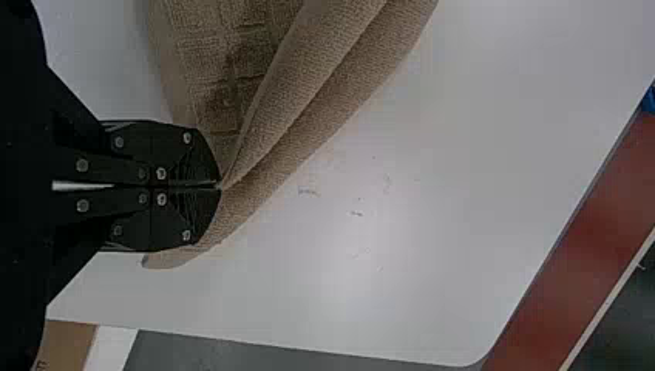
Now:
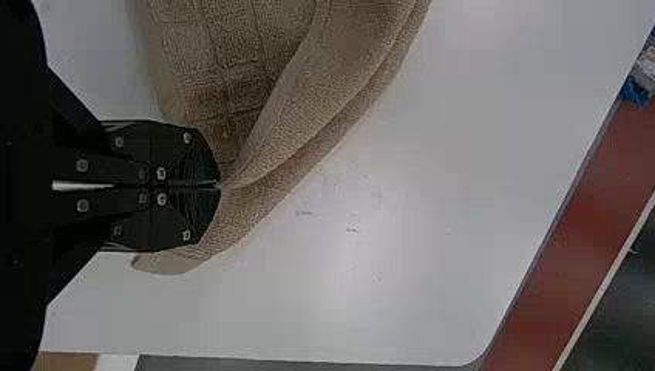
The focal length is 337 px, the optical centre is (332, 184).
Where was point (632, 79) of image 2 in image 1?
[652, 89]
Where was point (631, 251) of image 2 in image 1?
[639, 266]
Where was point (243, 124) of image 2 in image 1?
[245, 92]
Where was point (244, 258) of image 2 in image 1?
[242, 236]
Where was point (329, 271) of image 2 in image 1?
[330, 256]
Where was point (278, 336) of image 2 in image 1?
[273, 320]
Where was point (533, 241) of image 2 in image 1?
[545, 242]
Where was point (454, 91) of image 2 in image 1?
[473, 75]
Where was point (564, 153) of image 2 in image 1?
[584, 151]
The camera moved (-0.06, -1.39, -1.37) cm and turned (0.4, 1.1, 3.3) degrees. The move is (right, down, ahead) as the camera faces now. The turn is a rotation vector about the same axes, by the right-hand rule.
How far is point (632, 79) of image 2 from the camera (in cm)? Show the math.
Same point in image 1: (652, 89)
Lens distortion: small
Corrected for the turn = (652, 89) rotated by (-0.4, -1.1, -3.3) degrees = (634, 75)
Parallax in y = 75 - 79 = -4 px, too small to triangulate
Estimated depth ~ 163.5 cm
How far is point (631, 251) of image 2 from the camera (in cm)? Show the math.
Same point in image 1: (639, 266)
Lens distortion: small
Corrected for the turn = (639, 266) rotated by (-0.4, -1.1, -3.3) degrees = (632, 250)
Parallax in x = 632 - 631 = 1 px, too small to triangulate
Estimated depth ~ 231.9 cm
